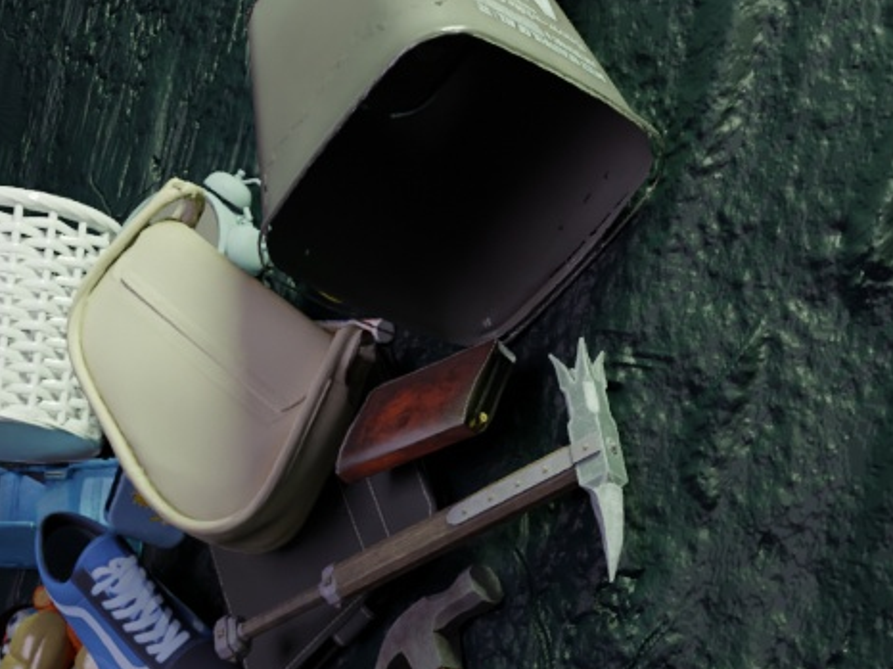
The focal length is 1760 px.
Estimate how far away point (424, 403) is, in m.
1.07
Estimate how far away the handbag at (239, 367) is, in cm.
121.3
